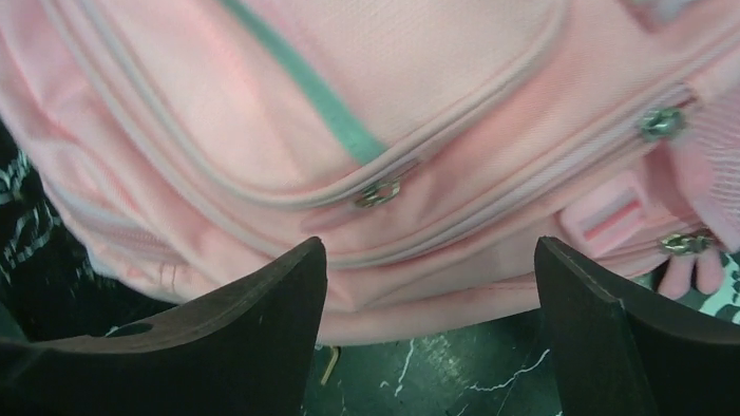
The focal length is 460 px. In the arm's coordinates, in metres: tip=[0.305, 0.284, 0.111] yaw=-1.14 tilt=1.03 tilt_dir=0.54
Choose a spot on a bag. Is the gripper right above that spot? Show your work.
Bag: at (427, 97)
Spot straight below the gripper: (443, 247)
Gap right in the picture ≈ -0.001 m
Gap up in the picture ≈ 0.049 m
Picture right, in the arm's axes = (cos(yaw), sin(yaw)) = (cos(-1.14), sin(-1.14)) = (0.418, -0.909)
Picture up, in the arm's axes = (-sin(yaw), cos(yaw)) = (0.909, 0.418)
Move = gap right × picture right + gap up × picture up = -0.001 × (0.418, -0.909) + 0.049 × (0.909, 0.418) = (0.044, 0.021) m
New position = tip + move = (0.305, 0.284) + (0.044, 0.021) = (0.349, 0.305) m
Length of the move = √(0.044² + 0.021²) = 0.049 m
Lined up (within 0.02 m)? 0.049 ≥ 0.02, so no
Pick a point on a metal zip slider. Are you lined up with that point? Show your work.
Metal zip slider: at (682, 245)
Spot straight below the gripper: (443, 247)
Gap right in the picture ≈ 0.097 m
Gap up in the picture ≈ 0.000 m
Picture right, in the arm's axes = (cos(yaw), sin(yaw)) = (cos(-1.14), sin(-1.14)) = (0.418, -0.909)
Picture up, in the arm's axes = (-sin(yaw), cos(yaw)) = (0.909, 0.418)
Move = gap right × picture right + gap up × picture up = 0.097 × (0.418, -0.909) + 0.000 × (0.909, 0.418) = (0.041, -0.088) m
New position = tip + move = (0.305, 0.284) + (0.041, -0.088) = (0.346, 0.196) m
Length of the move = √(0.041² + (-0.088)²) = 0.097 m
Lined up (within 0.02 m)? 0.097 ≥ 0.02, so no
